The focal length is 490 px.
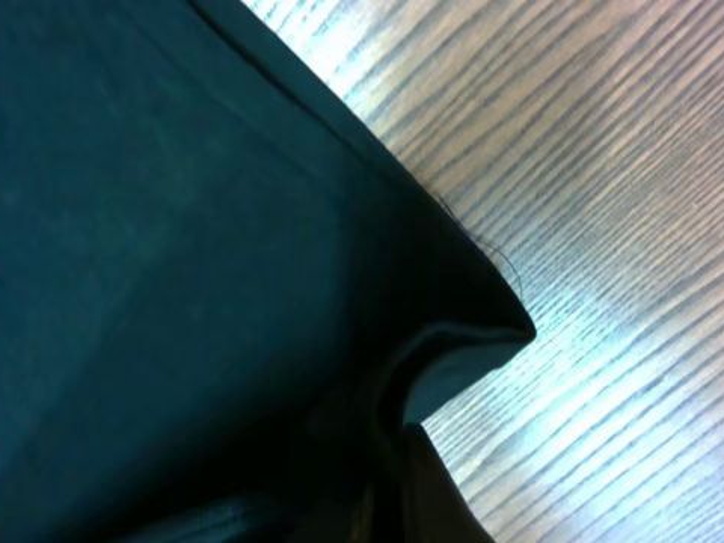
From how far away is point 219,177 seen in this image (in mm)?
181

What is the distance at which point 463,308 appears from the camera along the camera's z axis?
7.62 inches

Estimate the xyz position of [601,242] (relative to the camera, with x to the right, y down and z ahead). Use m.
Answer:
(0.092, -0.011, 0.184)

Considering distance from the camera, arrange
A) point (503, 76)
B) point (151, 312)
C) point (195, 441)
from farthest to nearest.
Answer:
point (195, 441)
point (151, 312)
point (503, 76)

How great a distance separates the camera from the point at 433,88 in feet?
0.554

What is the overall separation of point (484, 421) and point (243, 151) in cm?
15.0

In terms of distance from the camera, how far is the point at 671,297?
190 mm

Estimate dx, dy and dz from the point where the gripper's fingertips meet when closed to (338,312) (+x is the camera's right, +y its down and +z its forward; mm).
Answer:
(-14, -18, 103)

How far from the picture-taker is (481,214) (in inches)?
7.19

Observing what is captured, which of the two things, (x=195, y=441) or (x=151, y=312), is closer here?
(x=151, y=312)

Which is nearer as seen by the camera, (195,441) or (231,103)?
(231,103)

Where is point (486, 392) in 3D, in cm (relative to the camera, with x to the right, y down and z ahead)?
(5.4, 5.2, 20.8)

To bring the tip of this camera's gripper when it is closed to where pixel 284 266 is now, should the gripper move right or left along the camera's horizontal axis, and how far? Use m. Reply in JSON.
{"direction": "left", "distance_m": 0.034}

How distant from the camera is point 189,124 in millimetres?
176

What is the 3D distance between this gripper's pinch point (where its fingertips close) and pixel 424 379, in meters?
0.112

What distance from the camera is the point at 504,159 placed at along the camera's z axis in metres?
0.176

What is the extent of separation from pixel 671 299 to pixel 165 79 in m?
0.209

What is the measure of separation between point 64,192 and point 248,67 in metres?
0.084

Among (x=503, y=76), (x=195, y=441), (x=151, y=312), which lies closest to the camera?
(x=503, y=76)

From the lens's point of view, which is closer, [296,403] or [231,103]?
[231,103]

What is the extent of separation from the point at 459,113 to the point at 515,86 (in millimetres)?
21

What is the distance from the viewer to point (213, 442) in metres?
0.222

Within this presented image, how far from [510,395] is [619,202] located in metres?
0.091

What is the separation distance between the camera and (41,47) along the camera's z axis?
0.558 feet

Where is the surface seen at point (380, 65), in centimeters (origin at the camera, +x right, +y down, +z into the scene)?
(0.7, -7.1, 16.7)

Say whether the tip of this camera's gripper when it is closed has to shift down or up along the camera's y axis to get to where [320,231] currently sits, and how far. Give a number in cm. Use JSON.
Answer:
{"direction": "up", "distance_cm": 5.0}

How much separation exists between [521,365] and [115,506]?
20.1cm
